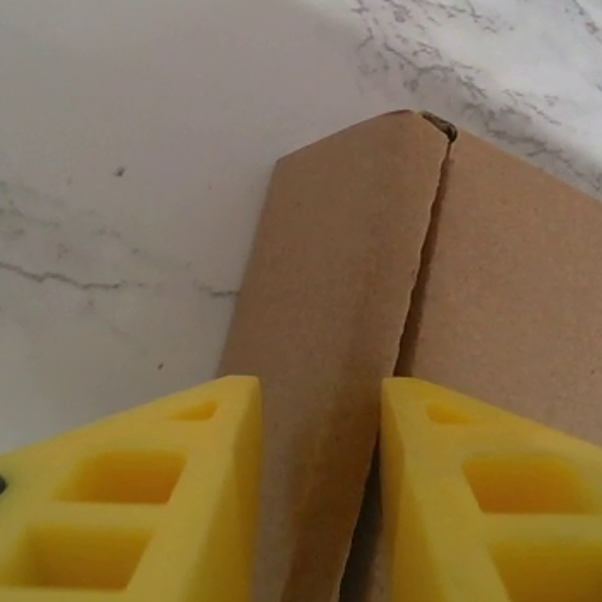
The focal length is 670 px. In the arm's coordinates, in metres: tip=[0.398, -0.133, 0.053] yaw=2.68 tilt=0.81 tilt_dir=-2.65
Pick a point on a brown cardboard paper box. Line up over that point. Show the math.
Brown cardboard paper box: at (417, 252)
Spot straight below the gripper: (321, 412)
Offset right in the picture ≈ 0.013 m
Offset up in the picture ≈ 0.023 m
Picture right, in the arm's axes = (cos(yaw), sin(yaw)) = (cos(2.68), sin(2.68)) = (-0.895, 0.445)
Picture up, in the arm's axes = (-sin(yaw), cos(yaw)) = (-0.445, -0.895)
Move = offset right × picture right + offset up × picture up = 0.013 × (-0.895, 0.445) + 0.023 × (-0.445, -0.895) = (-0.022, -0.015) m
Goal = tip + move = (0.398, -0.133) + (-0.022, -0.015) = (0.376, -0.148) m
Distance to move = √((-0.022)² + (-0.015)²) = 0.027 m
Lined up to begin with (within 0.02 m)? 0.027 ≥ 0.02, so no
